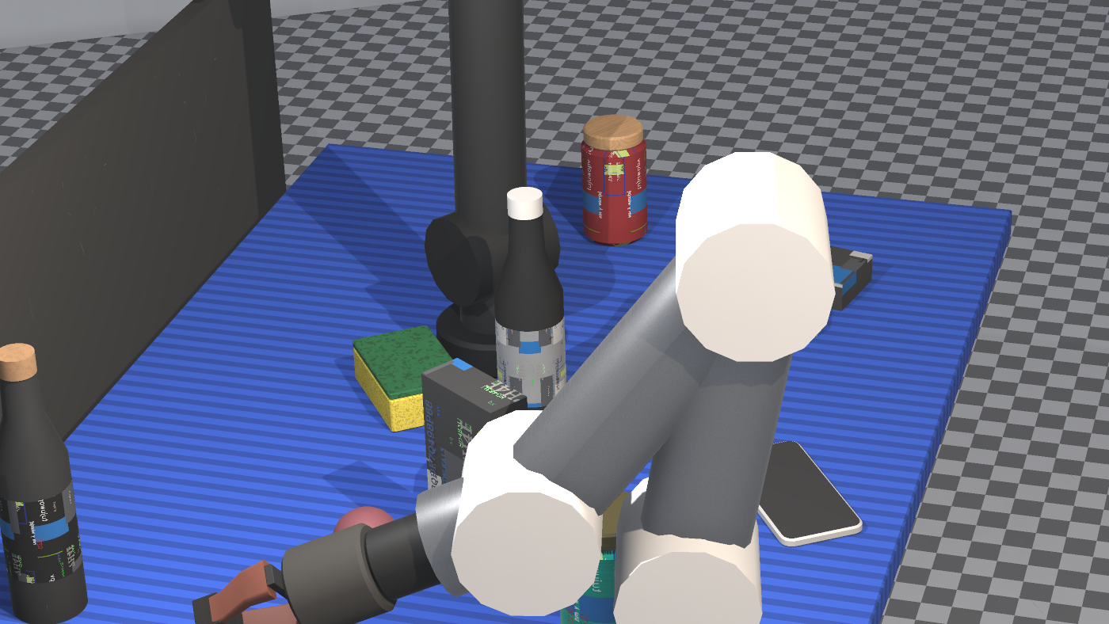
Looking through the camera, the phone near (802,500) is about 2.3m away.
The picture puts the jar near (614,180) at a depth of 2.7m.
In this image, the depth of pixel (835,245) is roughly 2.7m.
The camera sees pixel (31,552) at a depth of 2.1m.
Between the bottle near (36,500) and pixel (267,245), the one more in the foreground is the bottle near (36,500).
